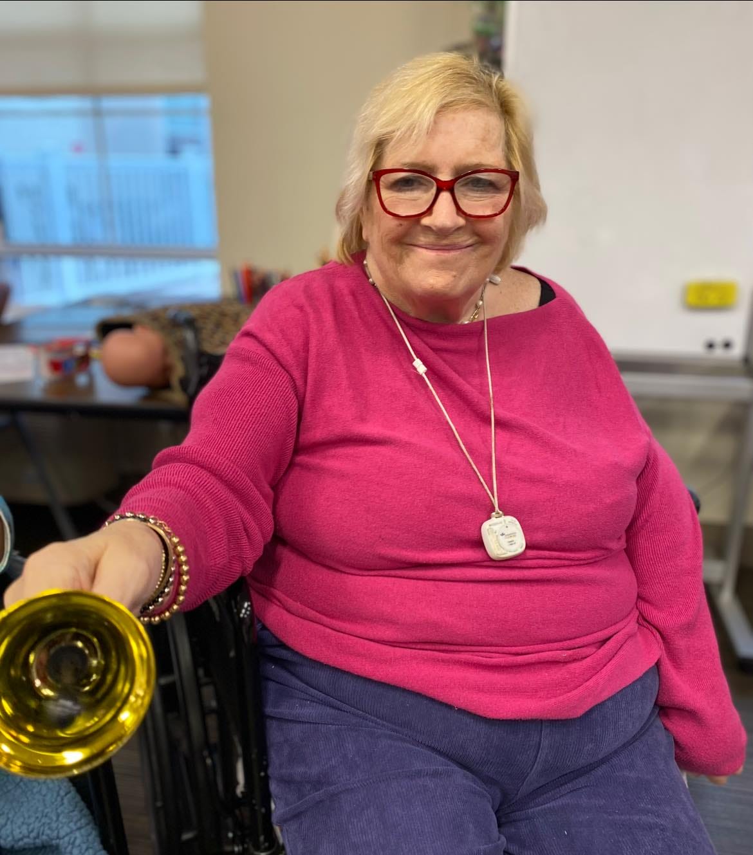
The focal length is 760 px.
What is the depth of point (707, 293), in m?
1.93
